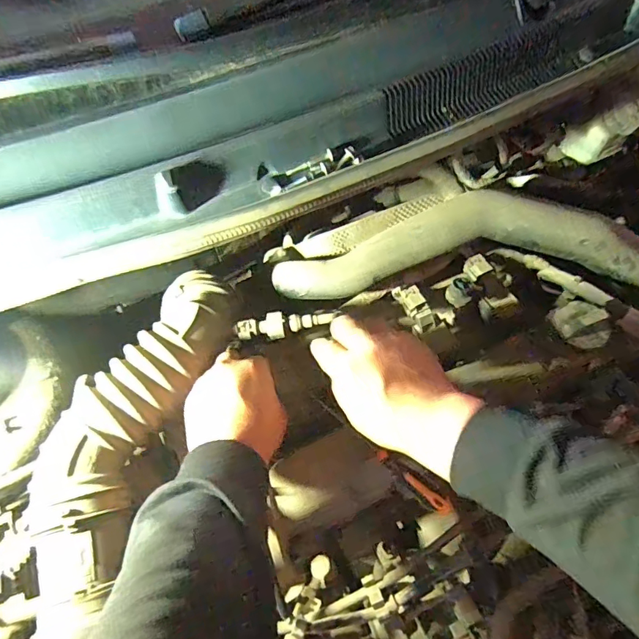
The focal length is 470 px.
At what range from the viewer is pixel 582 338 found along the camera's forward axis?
0.51 m

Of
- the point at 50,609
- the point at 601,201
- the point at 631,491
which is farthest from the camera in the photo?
the point at 601,201

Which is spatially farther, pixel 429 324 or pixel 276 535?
pixel 429 324

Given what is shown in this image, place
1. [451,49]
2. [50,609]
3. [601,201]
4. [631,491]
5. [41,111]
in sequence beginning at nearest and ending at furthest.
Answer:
[631,491] < [50,609] < [41,111] < [451,49] < [601,201]

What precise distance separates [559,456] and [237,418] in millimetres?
264

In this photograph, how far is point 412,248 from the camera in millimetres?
541

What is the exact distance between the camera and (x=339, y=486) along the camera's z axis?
53.2 centimetres

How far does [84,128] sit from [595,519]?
1.779ft

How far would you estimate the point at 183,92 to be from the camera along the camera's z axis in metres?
0.47

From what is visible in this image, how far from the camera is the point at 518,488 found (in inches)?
12.69

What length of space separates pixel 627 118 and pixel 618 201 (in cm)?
15.3

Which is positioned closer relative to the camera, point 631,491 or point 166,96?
point 631,491

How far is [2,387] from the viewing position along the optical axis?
1.640ft

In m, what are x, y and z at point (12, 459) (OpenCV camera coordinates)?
(-0.315, 0.144, 0.481)

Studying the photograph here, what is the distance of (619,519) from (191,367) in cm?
38.0

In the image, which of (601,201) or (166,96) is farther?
(601,201)

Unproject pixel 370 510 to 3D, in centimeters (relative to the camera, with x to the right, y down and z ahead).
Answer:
(5.8, 21.6, 53.0)

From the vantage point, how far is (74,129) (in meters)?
0.47

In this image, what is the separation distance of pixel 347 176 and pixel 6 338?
1.393 feet

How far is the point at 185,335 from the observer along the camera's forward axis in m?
0.49

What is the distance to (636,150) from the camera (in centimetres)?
70.2

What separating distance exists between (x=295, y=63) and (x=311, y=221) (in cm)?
33.7

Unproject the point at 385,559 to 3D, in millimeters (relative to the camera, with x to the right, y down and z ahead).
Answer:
(68, 249, 488)
